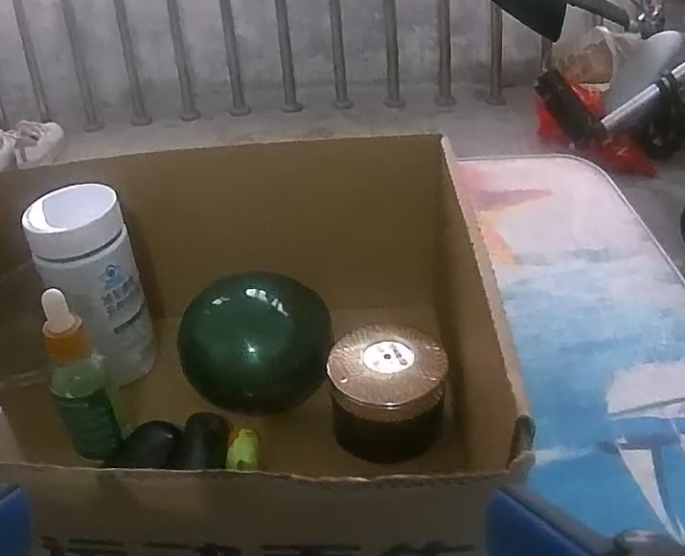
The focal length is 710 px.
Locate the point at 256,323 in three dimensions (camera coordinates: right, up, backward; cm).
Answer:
(-4.4, -2.3, -36.0)

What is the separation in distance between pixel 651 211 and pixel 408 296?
126.5cm

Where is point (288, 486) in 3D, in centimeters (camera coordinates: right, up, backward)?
(-1.5, -6.2, -20.6)

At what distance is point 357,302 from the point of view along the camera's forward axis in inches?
17.55

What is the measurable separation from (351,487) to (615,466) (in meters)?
0.193

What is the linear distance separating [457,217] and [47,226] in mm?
206

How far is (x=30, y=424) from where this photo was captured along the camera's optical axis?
0.376 metres

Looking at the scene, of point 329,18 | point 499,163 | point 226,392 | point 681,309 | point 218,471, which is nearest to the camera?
point 218,471

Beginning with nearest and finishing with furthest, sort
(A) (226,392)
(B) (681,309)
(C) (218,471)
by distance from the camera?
(C) (218,471)
(A) (226,392)
(B) (681,309)

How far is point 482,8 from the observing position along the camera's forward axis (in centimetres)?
196.4

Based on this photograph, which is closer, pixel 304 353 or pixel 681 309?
pixel 304 353

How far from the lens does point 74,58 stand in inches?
79.56

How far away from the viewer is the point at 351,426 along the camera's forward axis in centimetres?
34.4

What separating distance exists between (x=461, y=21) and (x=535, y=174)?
1.558 m

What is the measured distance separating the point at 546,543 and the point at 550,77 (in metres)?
1.232

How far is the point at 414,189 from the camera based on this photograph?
1.338 feet

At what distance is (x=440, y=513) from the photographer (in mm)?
216

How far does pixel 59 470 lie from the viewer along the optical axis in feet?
0.673

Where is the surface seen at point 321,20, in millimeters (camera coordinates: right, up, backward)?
(-48, 755, -2000)

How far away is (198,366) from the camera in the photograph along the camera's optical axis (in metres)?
0.363

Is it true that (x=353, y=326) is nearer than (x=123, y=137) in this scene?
Yes

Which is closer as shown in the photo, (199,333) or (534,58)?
(199,333)

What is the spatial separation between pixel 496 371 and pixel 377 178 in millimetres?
184
